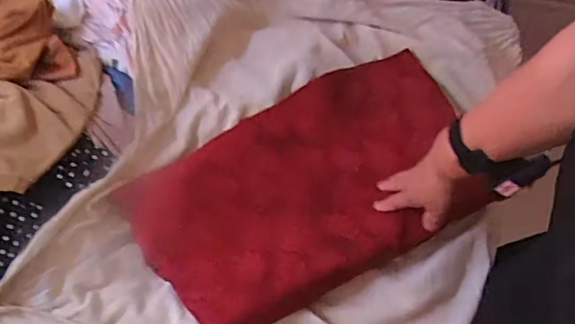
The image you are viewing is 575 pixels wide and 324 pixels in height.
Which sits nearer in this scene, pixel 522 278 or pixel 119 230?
pixel 119 230

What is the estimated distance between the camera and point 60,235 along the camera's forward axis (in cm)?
74.6

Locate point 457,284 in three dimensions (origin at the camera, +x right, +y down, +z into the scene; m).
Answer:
(0.252, 0.182, 0.770)

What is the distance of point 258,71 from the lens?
0.98 m

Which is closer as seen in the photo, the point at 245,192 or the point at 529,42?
the point at 245,192

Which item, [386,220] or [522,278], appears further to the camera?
[522,278]

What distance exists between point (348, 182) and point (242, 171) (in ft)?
0.56

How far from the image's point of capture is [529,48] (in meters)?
1.53

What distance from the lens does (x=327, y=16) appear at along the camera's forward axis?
1.03 m

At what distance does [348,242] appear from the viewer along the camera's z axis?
2.471 ft

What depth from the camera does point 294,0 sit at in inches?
41.05

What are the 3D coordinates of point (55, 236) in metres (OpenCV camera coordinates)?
(-0.352, 0.114, 0.744)

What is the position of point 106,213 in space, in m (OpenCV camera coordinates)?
(-0.283, 0.080, 0.769)

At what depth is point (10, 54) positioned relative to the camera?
0.85 m

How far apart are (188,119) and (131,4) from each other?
246 millimetres

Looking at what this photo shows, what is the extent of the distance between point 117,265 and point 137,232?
73 mm

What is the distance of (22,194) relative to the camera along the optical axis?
2.412 ft

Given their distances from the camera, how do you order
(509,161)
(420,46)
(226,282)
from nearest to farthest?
(509,161) → (226,282) → (420,46)

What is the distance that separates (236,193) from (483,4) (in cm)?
68.3

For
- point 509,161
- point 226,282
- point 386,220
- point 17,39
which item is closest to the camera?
point 509,161

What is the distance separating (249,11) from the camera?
3.358 ft

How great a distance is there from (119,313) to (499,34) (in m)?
0.92

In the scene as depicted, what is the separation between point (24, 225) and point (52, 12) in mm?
414
